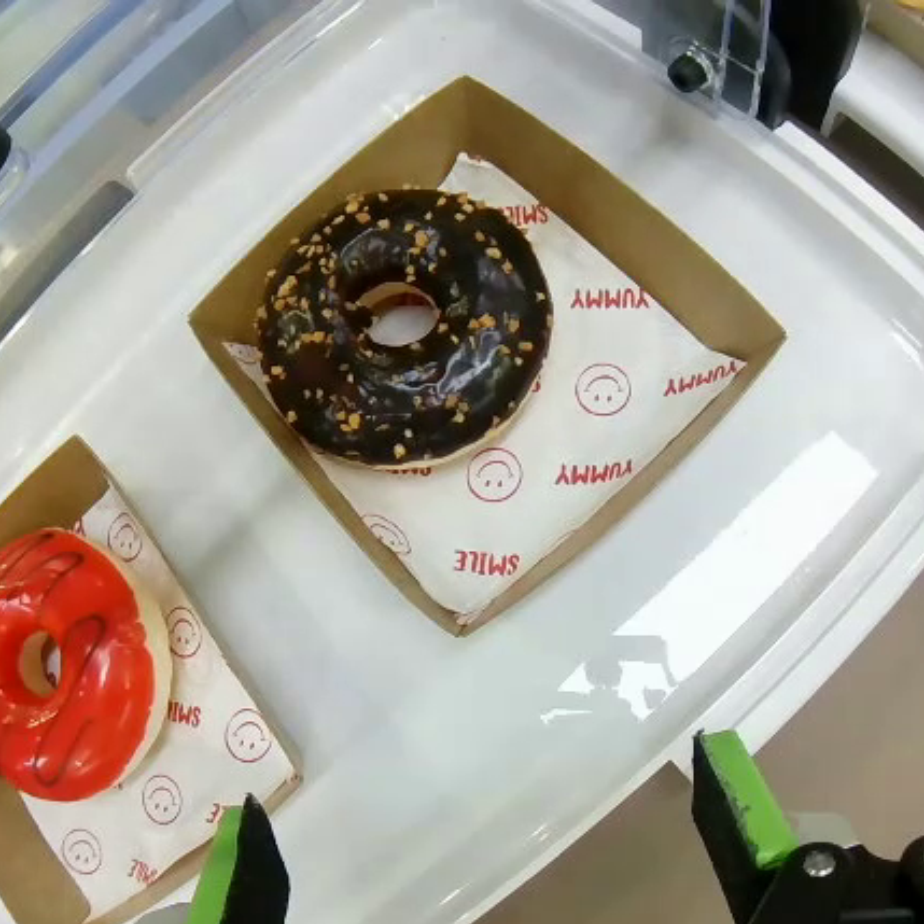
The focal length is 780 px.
Of the red donut at (65, 742) and the chocolate donut at (371, 403), how many sit further left in the photo than the chocolate donut at (371, 403): none or one? Answer: one
If the red donut at (65, 742) were pushed to the right in the image, would it end up nearer the photo's centre? Answer: yes
